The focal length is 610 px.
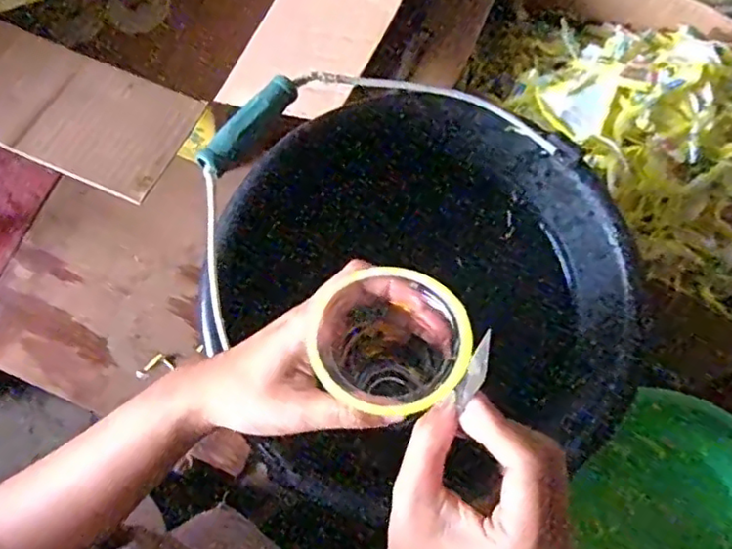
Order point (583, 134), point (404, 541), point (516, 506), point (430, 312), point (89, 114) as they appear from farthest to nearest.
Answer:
point (583, 134) → point (89, 114) → point (430, 312) → point (404, 541) → point (516, 506)

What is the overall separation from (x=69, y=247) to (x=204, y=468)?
0.847 ft

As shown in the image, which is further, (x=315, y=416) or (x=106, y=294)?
(x=106, y=294)

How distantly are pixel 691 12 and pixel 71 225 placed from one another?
0.621 meters

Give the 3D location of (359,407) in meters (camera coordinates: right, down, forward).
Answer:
(-0.004, 0.062, 0.289)

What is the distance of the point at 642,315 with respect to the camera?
549 mm

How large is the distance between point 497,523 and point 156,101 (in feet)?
1.296

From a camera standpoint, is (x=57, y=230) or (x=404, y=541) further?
(x=57, y=230)

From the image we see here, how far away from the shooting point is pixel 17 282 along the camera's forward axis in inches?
21.96

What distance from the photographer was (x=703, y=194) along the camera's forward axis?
1.885 feet

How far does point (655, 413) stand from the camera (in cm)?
60.7

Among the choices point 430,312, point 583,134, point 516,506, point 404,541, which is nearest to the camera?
point 516,506

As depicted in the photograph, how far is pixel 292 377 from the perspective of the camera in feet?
0.991

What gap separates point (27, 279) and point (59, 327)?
0.194 feet

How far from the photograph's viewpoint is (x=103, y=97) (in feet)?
1.558

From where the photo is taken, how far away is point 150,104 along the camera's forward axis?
18.86 inches

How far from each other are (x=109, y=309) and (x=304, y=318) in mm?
350

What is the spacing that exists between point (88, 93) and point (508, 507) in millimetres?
431

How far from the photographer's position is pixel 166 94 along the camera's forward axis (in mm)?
483

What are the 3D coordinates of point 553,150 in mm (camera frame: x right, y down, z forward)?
(120, -82, 435)

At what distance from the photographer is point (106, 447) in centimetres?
30.9

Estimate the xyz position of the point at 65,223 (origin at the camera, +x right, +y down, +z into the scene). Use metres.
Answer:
(-0.309, -0.053, 0.591)

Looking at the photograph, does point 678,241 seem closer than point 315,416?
No
